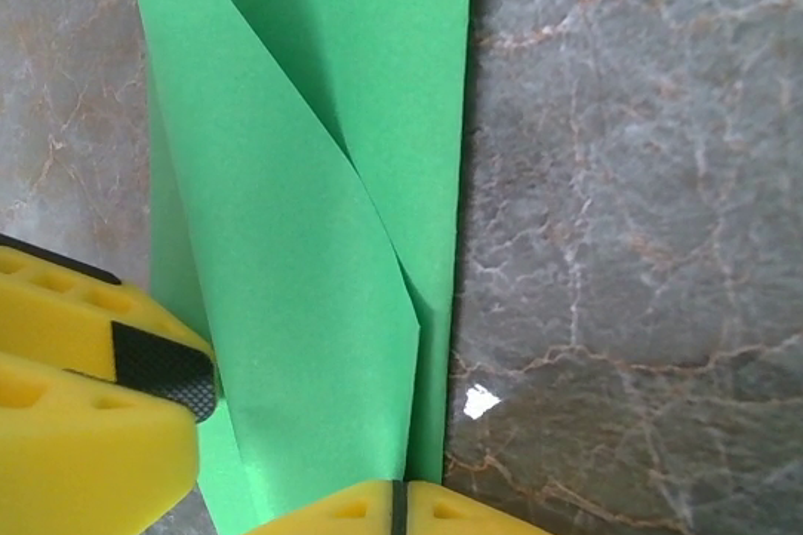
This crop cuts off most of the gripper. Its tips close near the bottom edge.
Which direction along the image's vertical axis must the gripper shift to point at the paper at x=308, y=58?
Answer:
up
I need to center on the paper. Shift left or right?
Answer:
left
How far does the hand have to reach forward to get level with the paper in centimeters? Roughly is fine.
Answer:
roughly 3 centimetres
